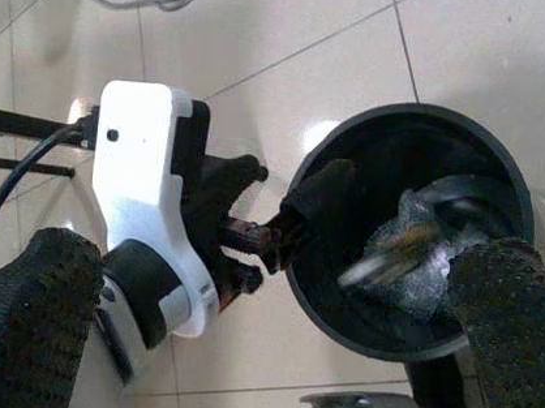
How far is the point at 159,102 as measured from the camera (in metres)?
0.21

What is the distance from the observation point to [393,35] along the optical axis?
788mm

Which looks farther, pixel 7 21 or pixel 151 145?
pixel 7 21

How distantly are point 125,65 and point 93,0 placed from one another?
22.1 cm

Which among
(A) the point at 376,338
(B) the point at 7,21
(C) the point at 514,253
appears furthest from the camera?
(B) the point at 7,21

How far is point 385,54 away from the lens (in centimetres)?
79.3

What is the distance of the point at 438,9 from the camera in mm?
754

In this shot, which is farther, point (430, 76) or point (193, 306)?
point (430, 76)

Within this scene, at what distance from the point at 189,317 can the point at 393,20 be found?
0.65m

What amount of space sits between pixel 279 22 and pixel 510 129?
0.42 m

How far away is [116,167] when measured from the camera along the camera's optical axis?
0.23 meters

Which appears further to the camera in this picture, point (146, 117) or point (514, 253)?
point (146, 117)

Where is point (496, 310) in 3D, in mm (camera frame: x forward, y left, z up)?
(89, -37, -18)

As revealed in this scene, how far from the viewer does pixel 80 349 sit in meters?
0.09

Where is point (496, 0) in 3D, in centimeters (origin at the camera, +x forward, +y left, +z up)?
(71.3, -29.1, 26.6)

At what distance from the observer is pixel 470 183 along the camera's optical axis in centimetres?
67.8

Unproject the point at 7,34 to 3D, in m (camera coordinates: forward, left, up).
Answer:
(1.430, 0.743, 0.474)

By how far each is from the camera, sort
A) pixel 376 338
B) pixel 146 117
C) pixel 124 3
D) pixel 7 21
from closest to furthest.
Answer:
1. pixel 146 117
2. pixel 376 338
3. pixel 124 3
4. pixel 7 21

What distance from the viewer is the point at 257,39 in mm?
930

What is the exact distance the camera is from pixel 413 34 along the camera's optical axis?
77.1 cm

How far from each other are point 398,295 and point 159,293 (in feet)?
1.50

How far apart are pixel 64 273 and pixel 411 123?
49.4cm

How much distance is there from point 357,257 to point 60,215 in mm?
833
